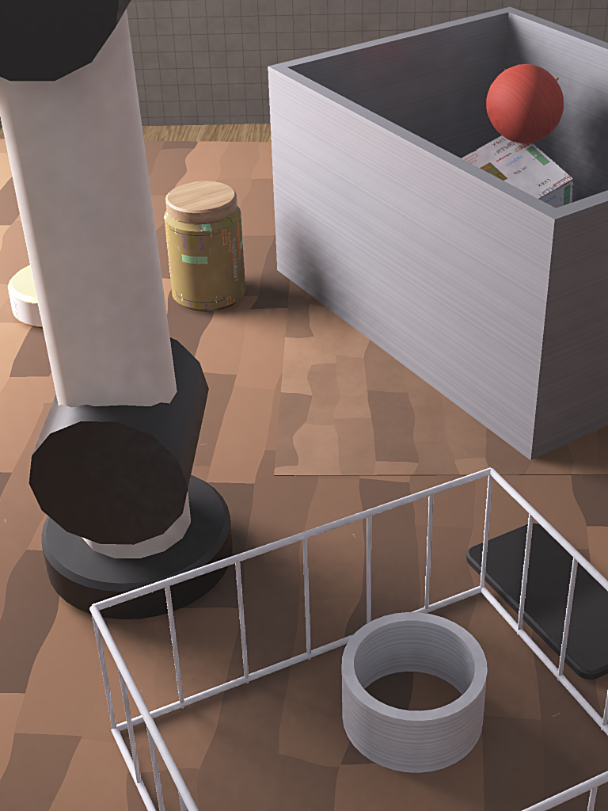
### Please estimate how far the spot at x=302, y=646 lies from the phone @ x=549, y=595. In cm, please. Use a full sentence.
The distance separating the spot at x=302, y=646 and the phone @ x=549, y=595 is roughly 18.0cm.

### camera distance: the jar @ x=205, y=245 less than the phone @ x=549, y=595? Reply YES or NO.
NO

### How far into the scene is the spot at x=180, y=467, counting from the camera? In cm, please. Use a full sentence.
The camera is separated from the spot at x=180, y=467 by 80.1cm.

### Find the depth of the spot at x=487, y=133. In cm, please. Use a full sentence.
Along the camera's viewing axis, the spot at x=487, y=133 is 134.2cm out.

